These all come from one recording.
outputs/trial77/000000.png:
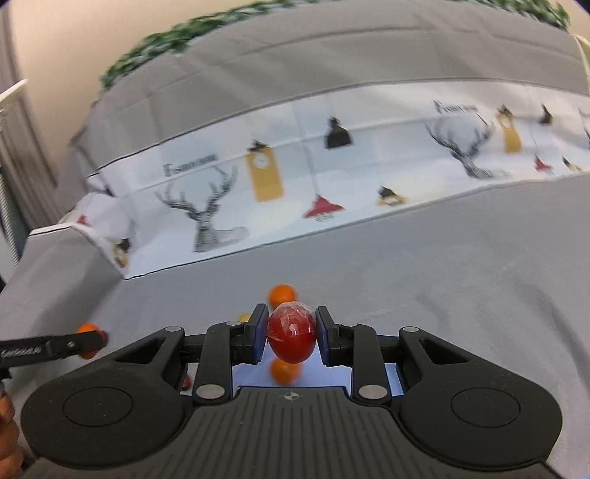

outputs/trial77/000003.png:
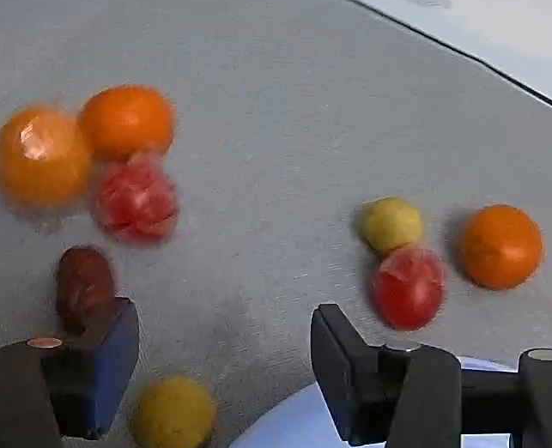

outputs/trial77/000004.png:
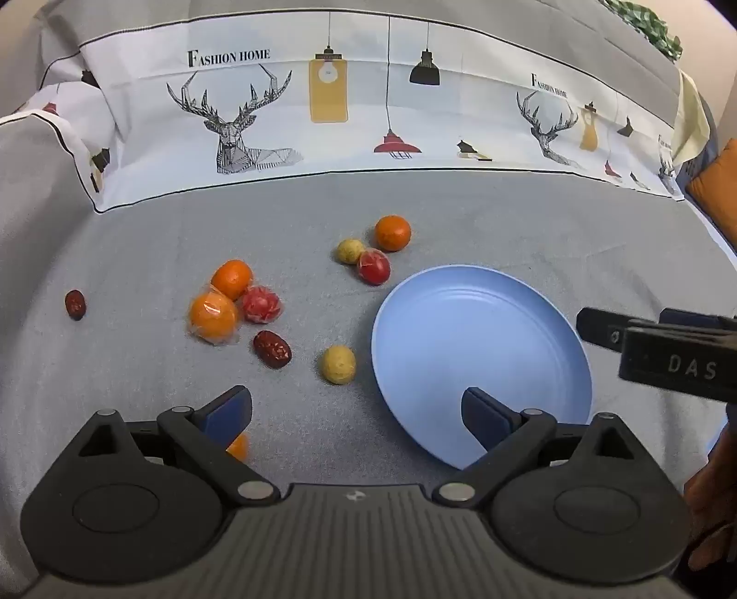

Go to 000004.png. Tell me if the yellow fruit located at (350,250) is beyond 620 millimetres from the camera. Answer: no
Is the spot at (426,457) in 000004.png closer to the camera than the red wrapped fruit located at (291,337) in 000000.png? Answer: no
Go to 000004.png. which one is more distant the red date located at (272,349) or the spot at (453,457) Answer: the red date located at (272,349)
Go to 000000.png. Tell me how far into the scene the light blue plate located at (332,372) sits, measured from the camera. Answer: about 285 millimetres
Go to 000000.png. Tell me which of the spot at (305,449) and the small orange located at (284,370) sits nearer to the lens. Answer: the spot at (305,449)
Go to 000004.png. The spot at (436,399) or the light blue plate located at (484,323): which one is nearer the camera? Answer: the spot at (436,399)
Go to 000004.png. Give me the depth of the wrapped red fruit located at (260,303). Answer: about 270 millimetres
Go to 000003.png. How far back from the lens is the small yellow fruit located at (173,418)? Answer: about 192 millimetres
